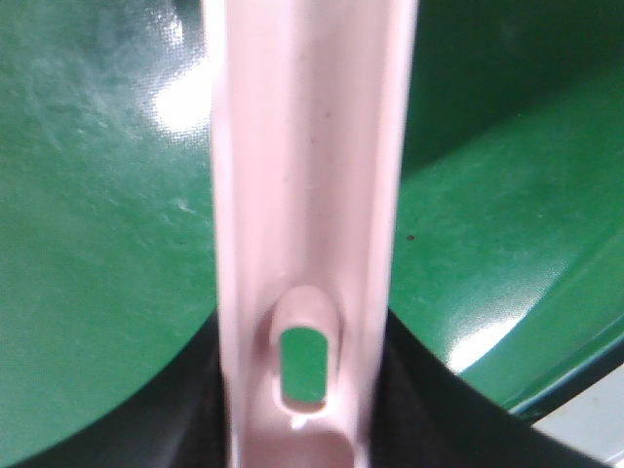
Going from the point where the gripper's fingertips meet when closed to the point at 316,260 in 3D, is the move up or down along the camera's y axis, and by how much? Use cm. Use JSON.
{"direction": "up", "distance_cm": 1.9}

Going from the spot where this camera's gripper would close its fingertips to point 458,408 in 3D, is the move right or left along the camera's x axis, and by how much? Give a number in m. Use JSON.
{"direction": "right", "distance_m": 0.023}

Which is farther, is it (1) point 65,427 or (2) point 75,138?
(1) point 65,427

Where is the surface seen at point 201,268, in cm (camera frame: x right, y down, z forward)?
(-4.0, 2.2, 19.3)

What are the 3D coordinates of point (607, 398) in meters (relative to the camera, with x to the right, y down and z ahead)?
(0.127, 0.077, 0.201)

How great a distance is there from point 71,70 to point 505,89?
13.0cm

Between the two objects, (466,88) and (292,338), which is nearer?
(466,88)

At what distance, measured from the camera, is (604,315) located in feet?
0.627

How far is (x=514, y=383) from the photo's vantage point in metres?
0.224

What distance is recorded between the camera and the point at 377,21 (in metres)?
0.112

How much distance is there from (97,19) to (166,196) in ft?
0.201

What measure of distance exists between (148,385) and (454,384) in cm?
5.0

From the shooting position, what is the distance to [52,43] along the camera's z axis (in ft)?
0.470

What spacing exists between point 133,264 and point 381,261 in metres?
0.126

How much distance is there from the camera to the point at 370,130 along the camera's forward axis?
4.35 inches

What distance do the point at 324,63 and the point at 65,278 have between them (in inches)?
5.93

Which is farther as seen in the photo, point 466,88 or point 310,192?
point 466,88

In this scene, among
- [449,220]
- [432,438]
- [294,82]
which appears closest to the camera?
[432,438]

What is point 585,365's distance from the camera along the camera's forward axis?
8.19 inches

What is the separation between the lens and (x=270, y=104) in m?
0.111

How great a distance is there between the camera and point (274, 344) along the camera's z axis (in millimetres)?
92

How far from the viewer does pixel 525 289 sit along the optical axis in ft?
0.612

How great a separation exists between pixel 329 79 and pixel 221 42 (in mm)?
26

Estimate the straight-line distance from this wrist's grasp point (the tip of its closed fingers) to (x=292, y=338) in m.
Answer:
0.081

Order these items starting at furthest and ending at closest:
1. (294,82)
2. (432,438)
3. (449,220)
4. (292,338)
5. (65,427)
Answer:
(65,427), (292,338), (449,220), (294,82), (432,438)

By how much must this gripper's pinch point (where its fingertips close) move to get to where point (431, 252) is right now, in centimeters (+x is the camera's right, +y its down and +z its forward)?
(4.8, -1.6, 5.9)

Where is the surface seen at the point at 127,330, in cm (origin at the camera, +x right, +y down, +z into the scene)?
(-7.9, 5.3, 21.9)
